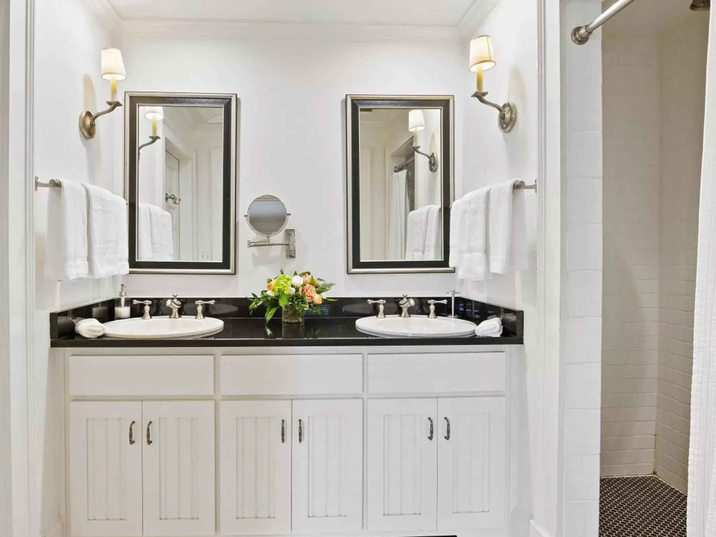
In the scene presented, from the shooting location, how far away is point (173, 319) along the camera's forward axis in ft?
7.21

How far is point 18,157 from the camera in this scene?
1.44m

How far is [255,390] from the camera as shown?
1.83m

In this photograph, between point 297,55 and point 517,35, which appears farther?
point 297,55

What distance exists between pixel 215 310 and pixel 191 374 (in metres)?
0.61

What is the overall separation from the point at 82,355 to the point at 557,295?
174cm

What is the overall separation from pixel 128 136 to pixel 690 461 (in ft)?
8.14

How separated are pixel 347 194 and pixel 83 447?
1.62m

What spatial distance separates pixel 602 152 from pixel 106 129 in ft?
7.43

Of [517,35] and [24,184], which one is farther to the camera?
[517,35]

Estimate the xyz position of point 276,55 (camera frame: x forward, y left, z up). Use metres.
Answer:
(2.38, 0.42, 1.10)

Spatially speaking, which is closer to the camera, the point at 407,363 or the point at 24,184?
the point at 24,184

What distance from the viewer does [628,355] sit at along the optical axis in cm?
263

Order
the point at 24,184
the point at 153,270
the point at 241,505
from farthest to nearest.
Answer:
the point at 153,270, the point at 241,505, the point at 24,184

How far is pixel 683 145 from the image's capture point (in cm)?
246

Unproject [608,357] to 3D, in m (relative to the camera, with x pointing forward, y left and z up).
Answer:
(2.61, -1.29, -0.46)

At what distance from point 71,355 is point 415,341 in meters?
1.33

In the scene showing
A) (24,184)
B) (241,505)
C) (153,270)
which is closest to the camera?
(24,184)

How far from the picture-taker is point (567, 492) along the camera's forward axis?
169cm

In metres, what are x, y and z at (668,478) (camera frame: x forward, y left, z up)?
(2.61, -1.58, -1.07)

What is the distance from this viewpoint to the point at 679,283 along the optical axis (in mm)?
2493

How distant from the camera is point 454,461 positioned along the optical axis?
76.3 inches

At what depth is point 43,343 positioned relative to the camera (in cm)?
163
